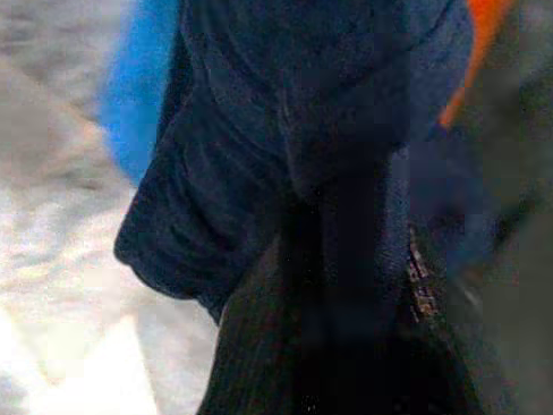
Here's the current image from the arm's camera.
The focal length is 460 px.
The spot at (230, 228) is at a depth of 4.3 inches.
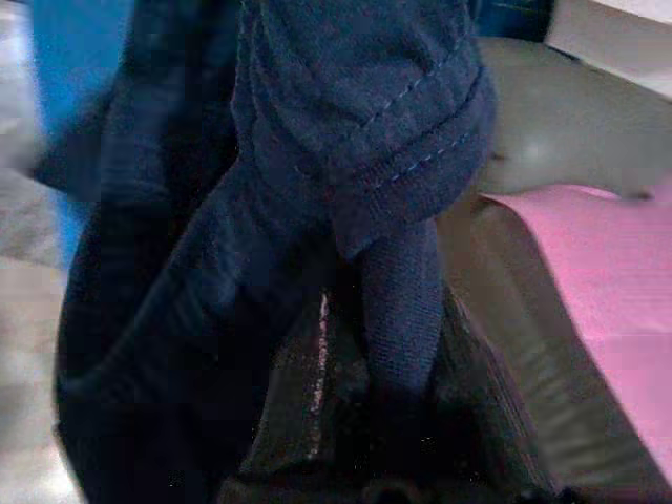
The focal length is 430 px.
The spot at (629, 196) is at a depth of 29.7 inches.
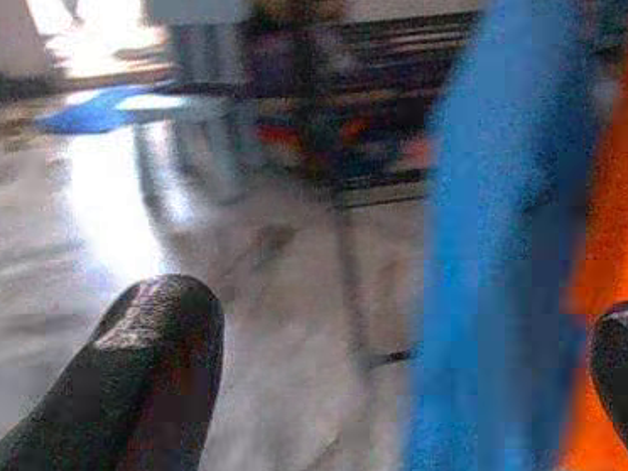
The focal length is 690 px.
The spot at (124, 419) is at a depth of 2.6 inches.
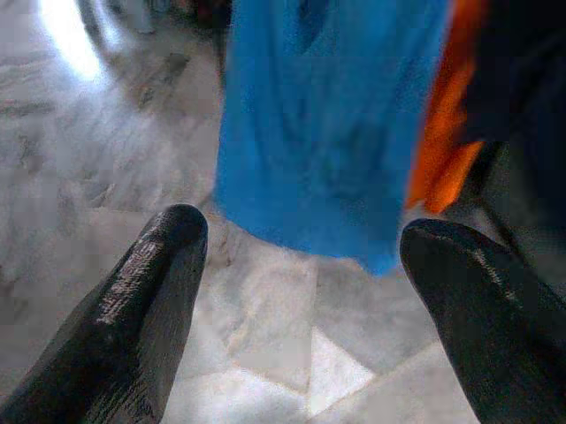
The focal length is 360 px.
The spot at (155, 95) is at a depth of 50.5 inches.
